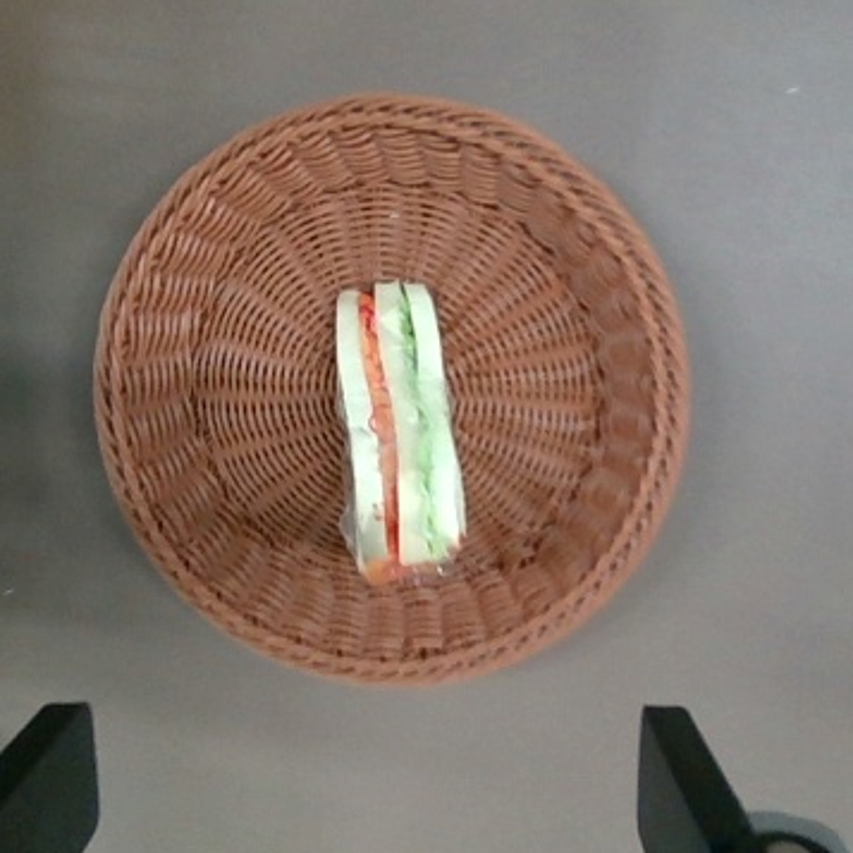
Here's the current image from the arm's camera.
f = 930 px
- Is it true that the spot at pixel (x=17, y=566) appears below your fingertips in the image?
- No.
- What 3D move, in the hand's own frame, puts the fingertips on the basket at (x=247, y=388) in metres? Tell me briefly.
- 0.092m left, 0.013m up and 0.348m forward to get there.
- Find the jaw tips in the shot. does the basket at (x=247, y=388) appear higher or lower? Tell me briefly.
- The basket at (x=247, y=388) is higher in the shot.
